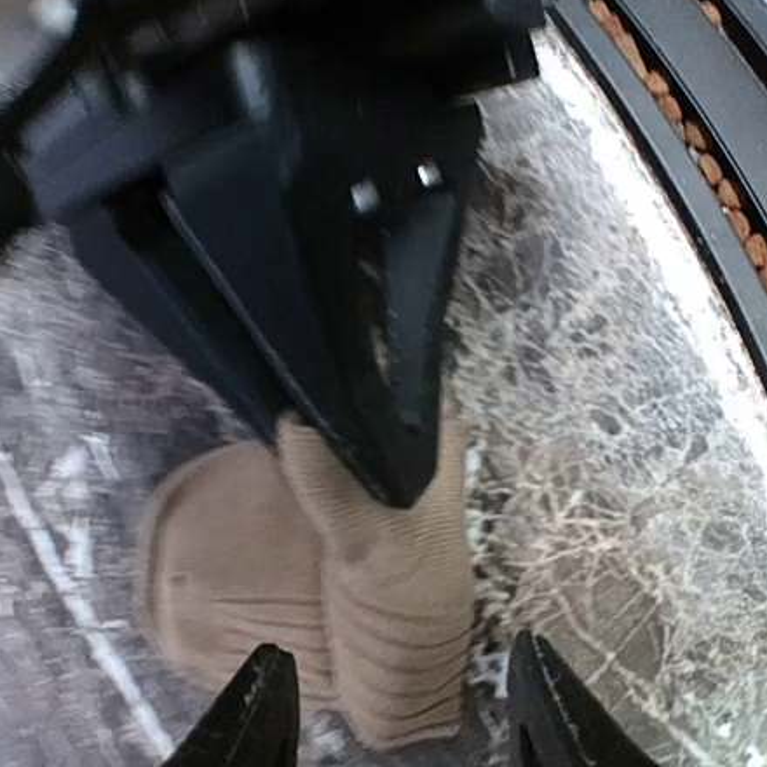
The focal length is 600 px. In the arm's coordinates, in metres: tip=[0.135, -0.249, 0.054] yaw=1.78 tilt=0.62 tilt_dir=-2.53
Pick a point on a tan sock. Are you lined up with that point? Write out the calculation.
Tan sock: pixel (398, 583)
Spot straight below the gripper: (437, 624)
Error right in the picture ≈ -0.007 m
Error up in the picture ≈ 0.010 m
Picture right, in the arm's axes = (cos(yaw), sin(yaw)) = (cos(1.78), sin(1.78)) = (-0.208, 0.978)
Picture up, in the arm's axes = (-sin(yaw), cos(yaw)) = (-0.978, -0.208)
Move = error right · picture right + error up · picture up = -0.007 · (-0.208, 0.978) + 0.010 · (-0.978, -0.208) = (-0.008, -0.009) m
Target = tip + move = (0.135, -0.249) + (-0.008, -0.009) = (0.127, -0.258) m
Length of the move = √((-0.008)² + (-0.009)²) = 0.012 m
Lined up (within 0.02 m)? 0.012 < 0.02, so yes
